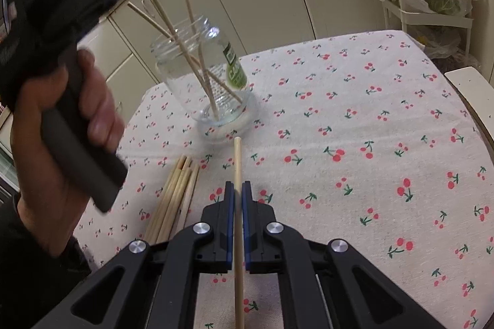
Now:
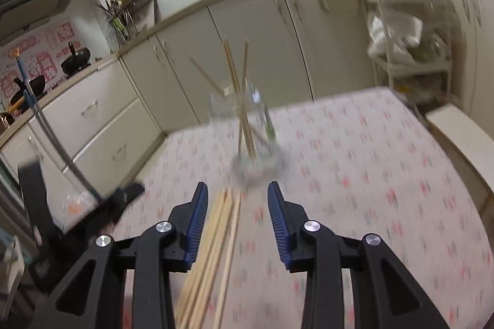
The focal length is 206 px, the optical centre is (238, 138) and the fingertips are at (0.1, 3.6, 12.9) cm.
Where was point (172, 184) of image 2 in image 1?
[138, 148]
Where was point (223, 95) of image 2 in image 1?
[170, 37]
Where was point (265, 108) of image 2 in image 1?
[227, 47]
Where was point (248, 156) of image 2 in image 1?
[212, 112]
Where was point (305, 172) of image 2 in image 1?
[284, 130]
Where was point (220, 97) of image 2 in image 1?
[167, 41]
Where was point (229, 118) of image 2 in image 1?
[186, 66]
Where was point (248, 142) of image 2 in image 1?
[208, 95]
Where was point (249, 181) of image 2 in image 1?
[213, 143]
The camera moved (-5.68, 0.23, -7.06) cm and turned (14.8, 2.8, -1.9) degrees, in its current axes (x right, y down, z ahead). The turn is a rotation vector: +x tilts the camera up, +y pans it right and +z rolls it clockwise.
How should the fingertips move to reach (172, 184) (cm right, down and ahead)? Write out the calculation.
Same point in image 1: (138, 148)
Lens distortion: too large to triangulate
Depth by eye ≈ 34.4 cm
Right of the camera ≈ -11.7 cm
Down from the camera ≈ 8.1 cm
Offset = (right, down, depth) - fingertips = (-11.7, 8.1, 34.4) - (0.1, 3.6, 12.9) = (-11.8, 4.5, 21.5) cm
If I closed now, would that point be between the fingertips? no
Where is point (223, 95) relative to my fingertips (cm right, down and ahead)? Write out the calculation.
Same point in image 1: (170, 37)
Lens distortion: too large to triangulate
Depth by eye ≈ 27.3 cm
Right of the camera = (x - centre x) · depth / focal length = (223 - 238) · 27.3 / 206 = -2.0 cm
Down from the camera = (y - centre y) · depth / focal length = (95 - 138) · 27.3 / 206 = -5.7 cm
Offset = (right, down, depth) - fingertips = (-2.0, -5.7, 27.3) - (0.1, 3.6, 12.9) = (-2.1, -9.3, 14.4) cm
If I closed now, would that point be between the fingertips? no
